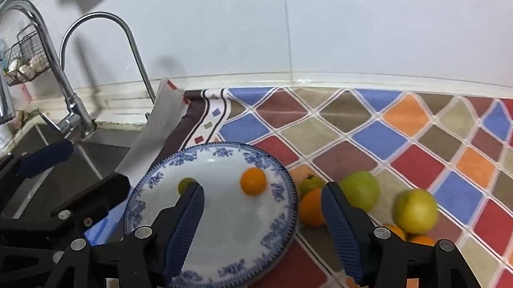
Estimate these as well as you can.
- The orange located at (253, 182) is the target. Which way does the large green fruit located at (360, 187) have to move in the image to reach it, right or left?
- Left
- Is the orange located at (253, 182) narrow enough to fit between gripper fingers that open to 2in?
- Yes
